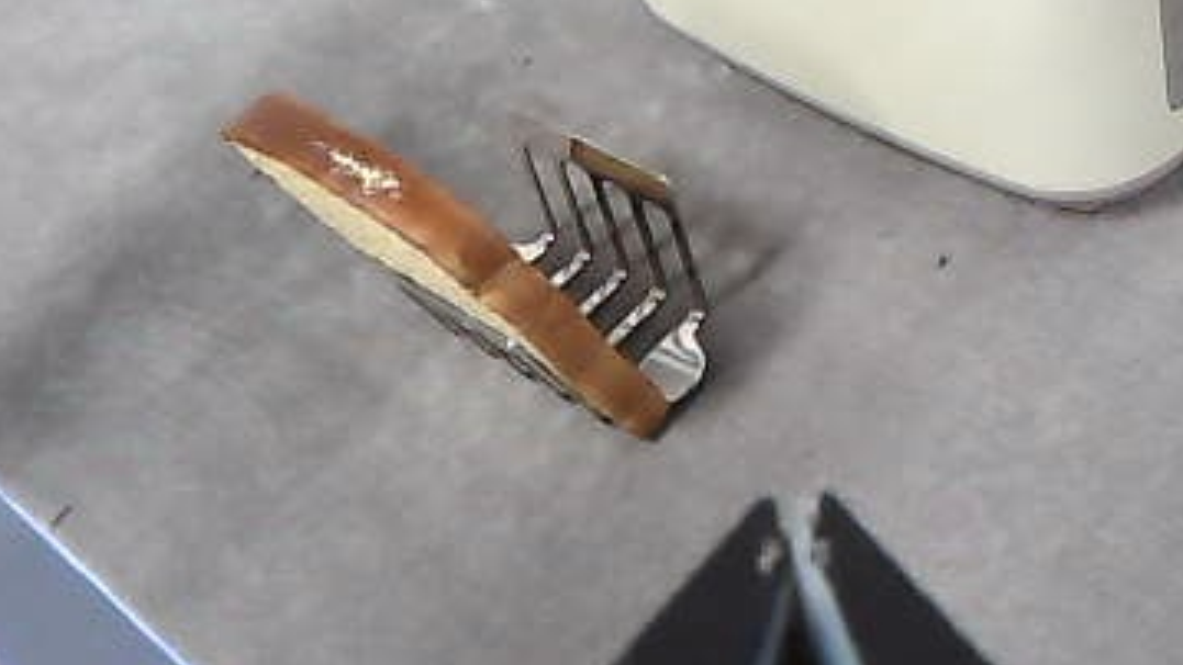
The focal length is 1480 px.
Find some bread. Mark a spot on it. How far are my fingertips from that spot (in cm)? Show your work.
Where the fingertips would meet: pixel (809, 605), depth: about 12.3 cm
Bread: pixel (370, 195), depth: about 37.5 cm
Forward = object depth - fingertip depth = 37.5 - 12.3 = 25.2 cm
Right of the fingertips: about -10.9 cm
Down from the fingertips: about -4.3 cm
Straight-line distance = sqrt(forward^2 + right^2 + down^2) = sqrt(25.2^2 + (-10.9)^2 + (-4.3)^2) = 27.8 cm
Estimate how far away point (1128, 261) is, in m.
0.484
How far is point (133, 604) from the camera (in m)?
0.499
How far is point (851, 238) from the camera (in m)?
0.517
